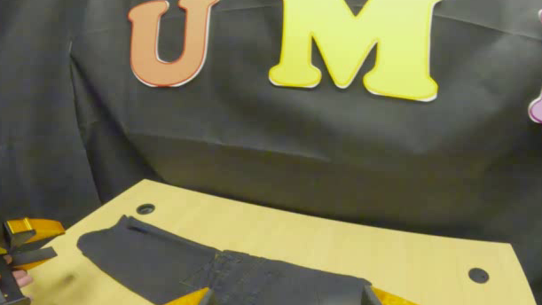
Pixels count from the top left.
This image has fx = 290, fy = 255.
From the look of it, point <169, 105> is 29 inches from the camera.
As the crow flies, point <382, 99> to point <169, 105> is 21 inches.
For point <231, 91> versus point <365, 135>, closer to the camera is point <365, 135>.
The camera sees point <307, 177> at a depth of 26 inches.
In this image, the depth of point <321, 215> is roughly 28 inches.
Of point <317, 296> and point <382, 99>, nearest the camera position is point <317, 296>.
